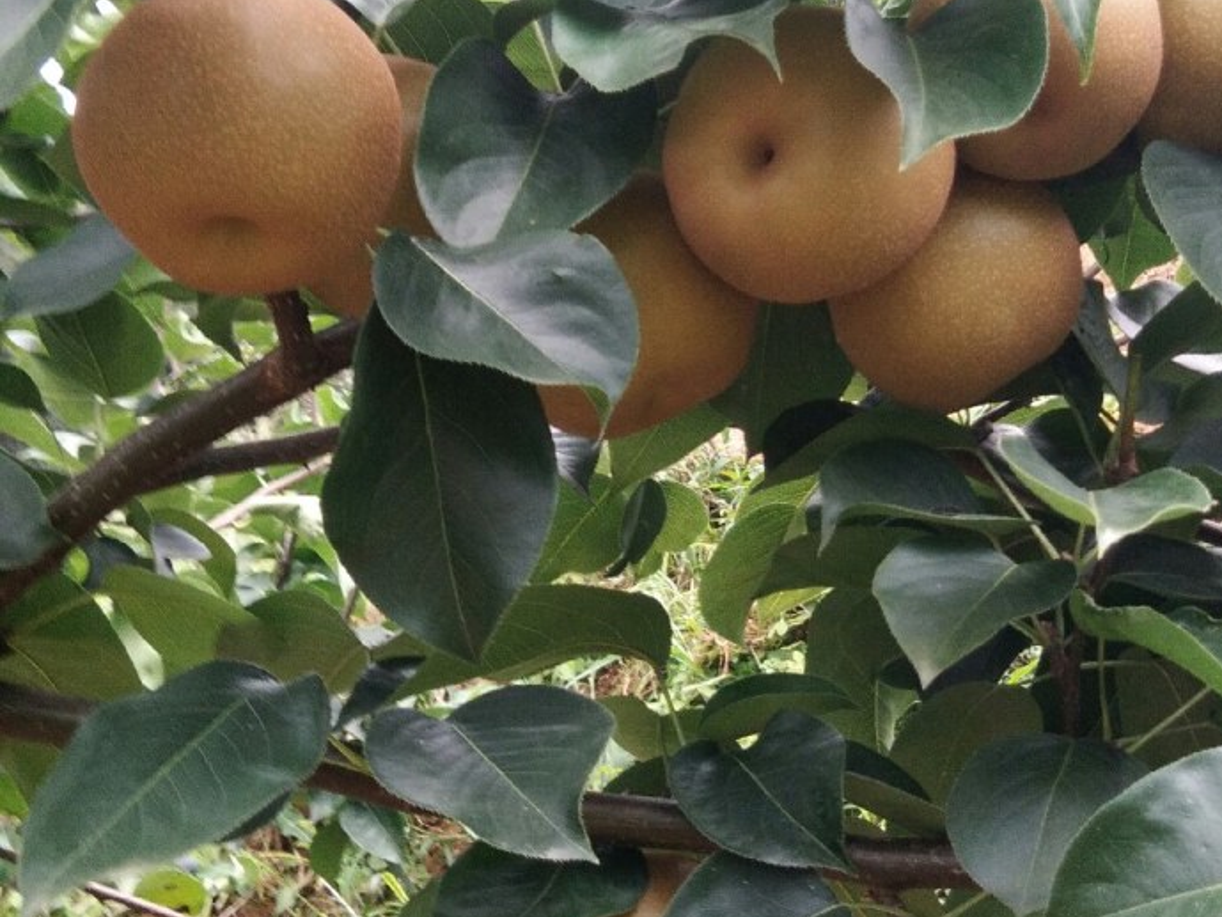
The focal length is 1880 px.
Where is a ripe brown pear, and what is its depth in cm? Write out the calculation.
Position in the image: (240, 130)
Edges: (137, 4), (346, 266)
Size in the image = √((346 - 137)² + (266 - 4)²) = 335 px
Actual size ≈ 8.0 cm
Distance from the camera = focal length · actual size / size in the image = 1880 · 8.0 / 335 = 44.9 cm
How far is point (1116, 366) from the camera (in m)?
0.593
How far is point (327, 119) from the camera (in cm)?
45.1
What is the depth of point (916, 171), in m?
0.494
